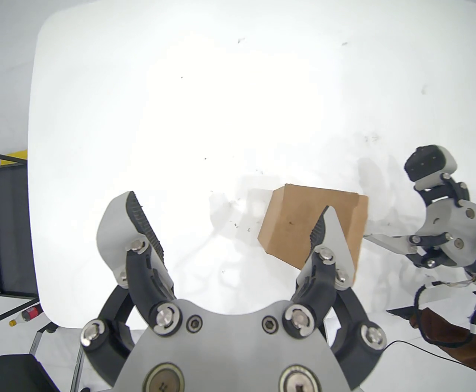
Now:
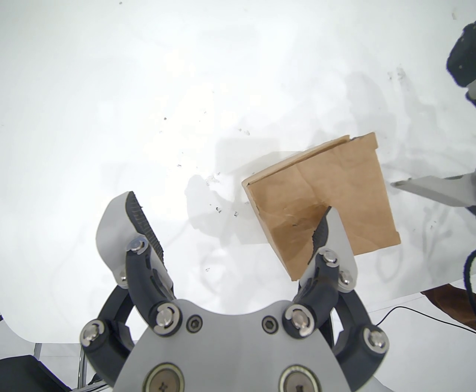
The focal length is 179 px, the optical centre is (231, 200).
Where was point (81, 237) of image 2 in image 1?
hidden
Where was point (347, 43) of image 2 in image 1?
[336, 113]
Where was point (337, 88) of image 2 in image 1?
[327, 145]
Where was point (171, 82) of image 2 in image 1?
[211, 133]
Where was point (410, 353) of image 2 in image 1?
[408, 391]
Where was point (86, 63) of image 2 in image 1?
[151, 114]
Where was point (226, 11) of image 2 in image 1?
[252, 89]
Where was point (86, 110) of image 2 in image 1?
[147, 146]
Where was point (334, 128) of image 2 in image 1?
[325, 172]
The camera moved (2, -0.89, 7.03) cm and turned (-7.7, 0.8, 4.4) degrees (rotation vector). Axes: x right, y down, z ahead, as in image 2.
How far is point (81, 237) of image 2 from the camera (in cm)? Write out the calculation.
Same point in image 1: hidden, so can't triangulate
Estimated depth ≈ 20.9 cm
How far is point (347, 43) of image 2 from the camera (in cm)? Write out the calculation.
Same point in image 1: (336, 113)
Lens distortion: too large to triangulate
Estimated depth ≈ 18.3 cm
